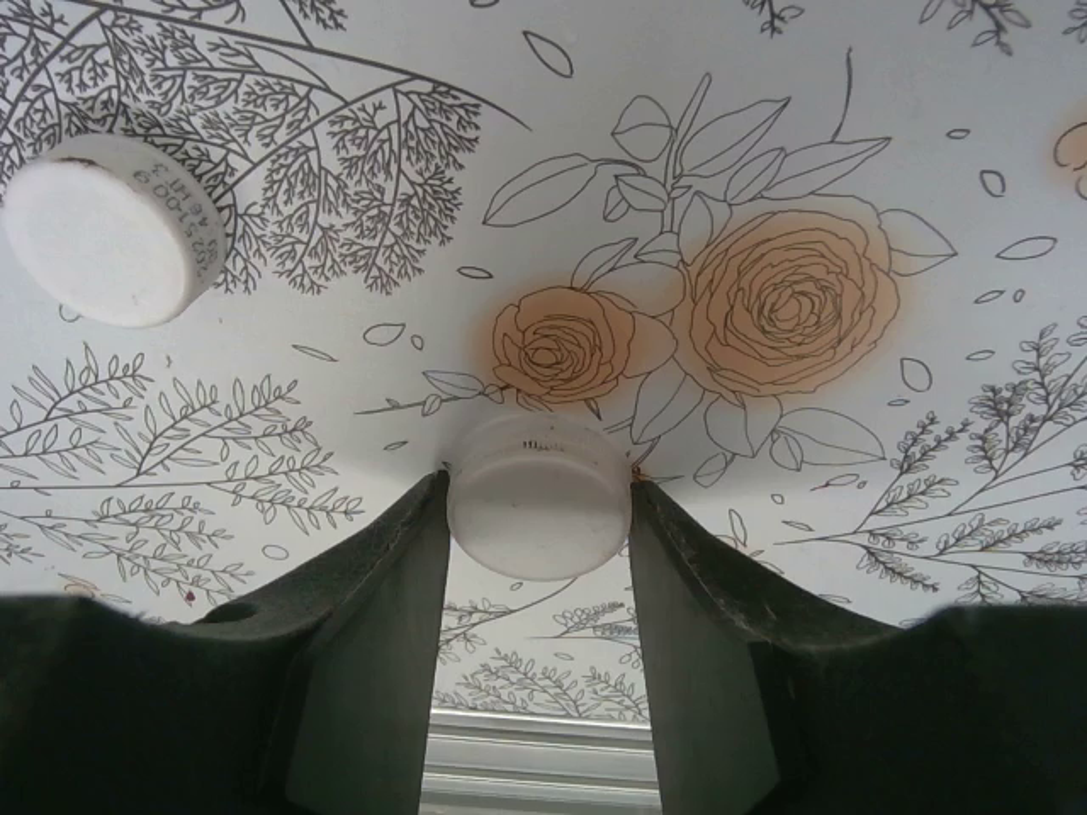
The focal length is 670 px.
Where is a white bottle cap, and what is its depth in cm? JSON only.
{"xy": [111, 224], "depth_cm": 10.2}
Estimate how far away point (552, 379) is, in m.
0.132
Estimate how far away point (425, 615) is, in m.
0.115
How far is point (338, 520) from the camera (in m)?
0.159
